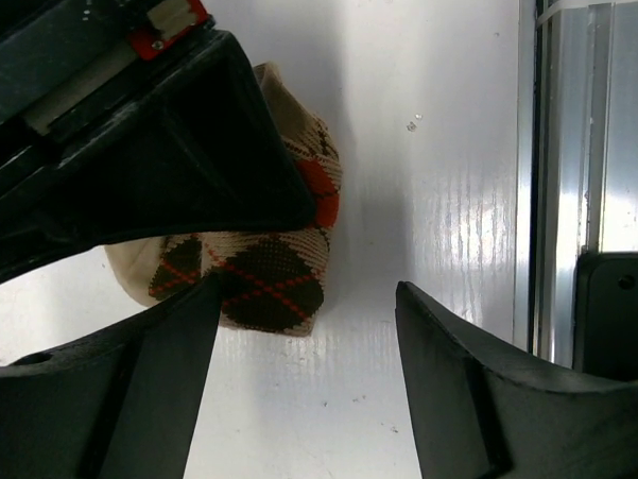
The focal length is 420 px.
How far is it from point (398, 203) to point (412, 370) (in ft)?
0.284

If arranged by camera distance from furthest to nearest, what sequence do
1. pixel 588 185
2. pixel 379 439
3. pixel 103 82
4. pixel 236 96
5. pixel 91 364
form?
pixel 379 439 → pixel 588 185 → pixel 236 96 → pixel 103 82 → pixel 91 364

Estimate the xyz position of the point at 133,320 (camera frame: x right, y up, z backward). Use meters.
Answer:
(-0.045, -0.020, -0.102)

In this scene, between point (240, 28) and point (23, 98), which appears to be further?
point (240, 28)

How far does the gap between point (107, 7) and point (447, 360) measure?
9.9 centimetres

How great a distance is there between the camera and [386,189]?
188mm

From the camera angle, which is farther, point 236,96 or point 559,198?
point 559,198

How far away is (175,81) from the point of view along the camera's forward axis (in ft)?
0.327

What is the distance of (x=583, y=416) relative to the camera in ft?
0.148

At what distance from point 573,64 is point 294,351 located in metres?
0.177

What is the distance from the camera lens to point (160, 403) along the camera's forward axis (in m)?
0.097

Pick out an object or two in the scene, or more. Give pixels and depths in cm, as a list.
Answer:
- metal rail (597,141): 17.1 cm

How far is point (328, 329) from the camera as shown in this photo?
201 mm

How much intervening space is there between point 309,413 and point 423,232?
0.351 ft

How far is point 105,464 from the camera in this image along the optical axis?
2.94 inches

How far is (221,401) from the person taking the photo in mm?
215

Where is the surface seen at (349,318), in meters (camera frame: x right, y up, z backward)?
(0.015, -0.038, -0.199)

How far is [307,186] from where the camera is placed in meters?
0.159
